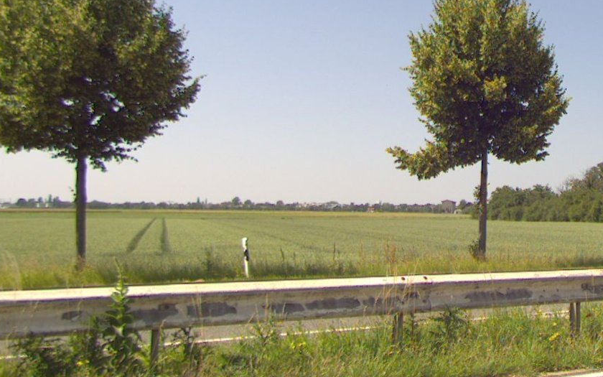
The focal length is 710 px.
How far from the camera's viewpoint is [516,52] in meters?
21.8

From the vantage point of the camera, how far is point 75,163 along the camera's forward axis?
1987cm

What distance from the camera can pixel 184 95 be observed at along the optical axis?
21037 millimetres

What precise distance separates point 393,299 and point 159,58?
14255mm

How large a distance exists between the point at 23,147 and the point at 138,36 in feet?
12.6

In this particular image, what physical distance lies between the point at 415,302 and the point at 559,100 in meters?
17.5

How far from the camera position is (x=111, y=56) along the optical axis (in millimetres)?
19166

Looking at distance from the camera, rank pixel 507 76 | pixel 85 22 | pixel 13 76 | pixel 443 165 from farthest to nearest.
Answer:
pixel 443 165, pixel 507 76, pixel 85 22, pixel 13 76

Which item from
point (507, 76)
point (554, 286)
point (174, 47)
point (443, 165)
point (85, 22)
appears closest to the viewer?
point (554, 286)

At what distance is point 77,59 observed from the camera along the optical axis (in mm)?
18175

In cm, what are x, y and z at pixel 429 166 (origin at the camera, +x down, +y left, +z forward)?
(-68, -420, 2282)

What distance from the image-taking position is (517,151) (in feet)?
73.1

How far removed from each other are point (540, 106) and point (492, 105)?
179 cm

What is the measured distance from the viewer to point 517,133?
22.0 m

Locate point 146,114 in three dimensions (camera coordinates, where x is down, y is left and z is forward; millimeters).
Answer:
(-1952, 4107, 20810)

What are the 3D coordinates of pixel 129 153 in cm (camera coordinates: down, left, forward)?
(-91, 446, 2044)

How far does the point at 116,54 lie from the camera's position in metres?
19.0

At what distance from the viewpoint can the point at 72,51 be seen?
17.9 meters

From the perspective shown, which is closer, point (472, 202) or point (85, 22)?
point (85, 22)

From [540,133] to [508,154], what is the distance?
86.3 inches

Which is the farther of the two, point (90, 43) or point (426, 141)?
point (426, 141)

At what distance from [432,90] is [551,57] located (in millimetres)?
4226

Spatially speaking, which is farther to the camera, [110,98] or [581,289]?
[110,98]
